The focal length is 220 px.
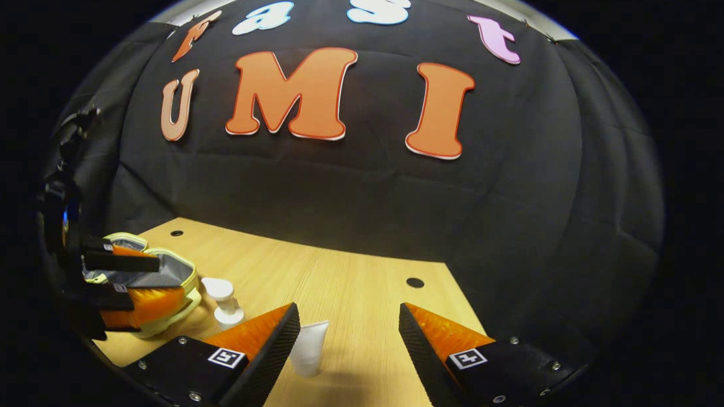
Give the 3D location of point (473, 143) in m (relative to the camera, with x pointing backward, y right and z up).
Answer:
(-0.464, 0.281, 0.175)

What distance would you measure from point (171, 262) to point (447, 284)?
70.9cm

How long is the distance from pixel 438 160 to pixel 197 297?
0.612 meters

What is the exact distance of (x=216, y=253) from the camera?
46.9 centimetres

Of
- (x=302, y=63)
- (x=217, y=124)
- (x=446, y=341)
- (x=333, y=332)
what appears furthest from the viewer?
(x=217, y=124)

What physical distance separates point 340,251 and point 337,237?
5.4cm

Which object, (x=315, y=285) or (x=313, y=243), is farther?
(x=313, y=243)

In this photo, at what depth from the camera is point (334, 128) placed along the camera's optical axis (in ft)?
1.526

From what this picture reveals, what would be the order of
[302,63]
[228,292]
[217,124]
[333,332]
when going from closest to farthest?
1. [228,292]
2. [333,332]
3. [302,63]
4. [217,124]

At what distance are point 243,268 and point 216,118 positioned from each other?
1.558 feet

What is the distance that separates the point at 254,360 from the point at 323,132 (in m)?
0.492

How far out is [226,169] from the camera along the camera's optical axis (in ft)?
1.692

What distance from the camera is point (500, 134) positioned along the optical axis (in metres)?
0.447

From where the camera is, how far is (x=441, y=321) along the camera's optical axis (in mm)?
105

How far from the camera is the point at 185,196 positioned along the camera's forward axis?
555 millimetres

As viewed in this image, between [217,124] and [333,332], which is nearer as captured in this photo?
[333,332]

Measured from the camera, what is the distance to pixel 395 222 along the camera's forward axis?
1.848ft

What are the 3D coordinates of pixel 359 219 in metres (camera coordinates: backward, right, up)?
(-0.566, -0.007, -0.048)

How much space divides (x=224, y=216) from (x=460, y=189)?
714 millimetres

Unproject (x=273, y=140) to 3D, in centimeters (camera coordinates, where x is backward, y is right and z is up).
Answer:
(-48.0, -21.9, 18.3)

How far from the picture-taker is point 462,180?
1.653 feet

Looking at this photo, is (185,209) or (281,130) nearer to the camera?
(281,130)

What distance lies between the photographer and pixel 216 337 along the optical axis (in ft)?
0.231
